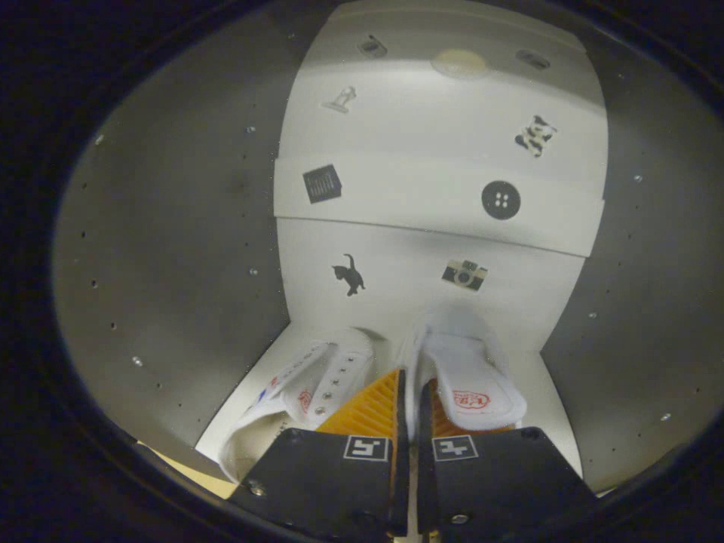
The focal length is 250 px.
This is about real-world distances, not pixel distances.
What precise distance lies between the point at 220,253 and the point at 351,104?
198mm

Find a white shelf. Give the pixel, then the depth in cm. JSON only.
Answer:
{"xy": [438, 204], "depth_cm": 20.9}

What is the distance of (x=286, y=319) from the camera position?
313 mm

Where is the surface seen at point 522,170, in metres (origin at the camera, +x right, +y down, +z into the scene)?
(0.140, -0.110, 0.173)

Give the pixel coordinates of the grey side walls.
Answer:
(672, 264)

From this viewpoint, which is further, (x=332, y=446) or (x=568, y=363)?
(x=568, y=363)

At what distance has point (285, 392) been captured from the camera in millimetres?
151

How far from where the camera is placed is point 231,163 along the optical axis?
170 mm

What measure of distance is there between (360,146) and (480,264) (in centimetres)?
17.6

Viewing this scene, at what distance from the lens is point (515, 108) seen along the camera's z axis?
0.490 ft

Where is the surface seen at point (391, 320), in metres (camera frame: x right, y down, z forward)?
(0.032, 0.065, 0.276)

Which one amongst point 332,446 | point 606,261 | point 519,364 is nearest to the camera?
point 332,446

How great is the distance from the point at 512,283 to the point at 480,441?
0.206 meters

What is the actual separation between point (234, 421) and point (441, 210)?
0.989 ft

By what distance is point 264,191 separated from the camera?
0.226 m

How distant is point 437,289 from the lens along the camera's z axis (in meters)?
0.244

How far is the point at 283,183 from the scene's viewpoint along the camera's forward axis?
0.237 metres

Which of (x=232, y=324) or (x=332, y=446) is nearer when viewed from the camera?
(x=332, y=446)

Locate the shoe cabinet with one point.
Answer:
[166, 248]

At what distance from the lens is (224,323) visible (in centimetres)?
20.0

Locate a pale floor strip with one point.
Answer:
(200,478)
